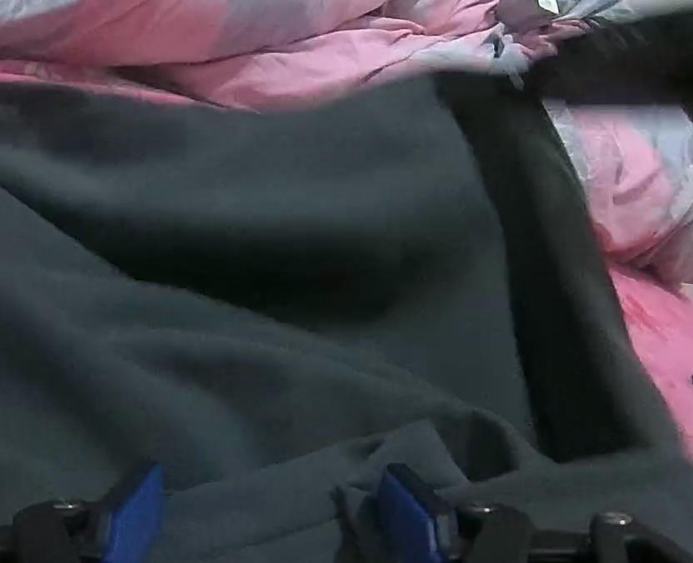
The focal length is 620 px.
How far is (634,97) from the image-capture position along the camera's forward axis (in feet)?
0.711

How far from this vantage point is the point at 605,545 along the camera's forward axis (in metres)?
0.085

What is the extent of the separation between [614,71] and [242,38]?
1.549 ft

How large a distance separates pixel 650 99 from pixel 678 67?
0.022m

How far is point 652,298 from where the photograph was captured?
76.5 centimetres

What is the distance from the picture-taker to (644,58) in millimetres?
201

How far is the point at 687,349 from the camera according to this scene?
2.063 ft

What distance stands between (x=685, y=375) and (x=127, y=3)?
61.5cm

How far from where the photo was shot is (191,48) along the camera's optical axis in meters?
0.579

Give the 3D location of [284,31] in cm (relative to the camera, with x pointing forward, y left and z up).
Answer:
(62.3, 6.0, 26.7)

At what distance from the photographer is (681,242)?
824mm

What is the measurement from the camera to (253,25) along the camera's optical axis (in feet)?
1.950

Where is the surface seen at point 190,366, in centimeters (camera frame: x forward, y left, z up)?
(17.5, 4.5, -2.4)

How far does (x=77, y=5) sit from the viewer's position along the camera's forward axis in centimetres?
46.0

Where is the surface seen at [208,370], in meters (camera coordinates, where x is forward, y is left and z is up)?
(0.176, 0.040, -0.026)
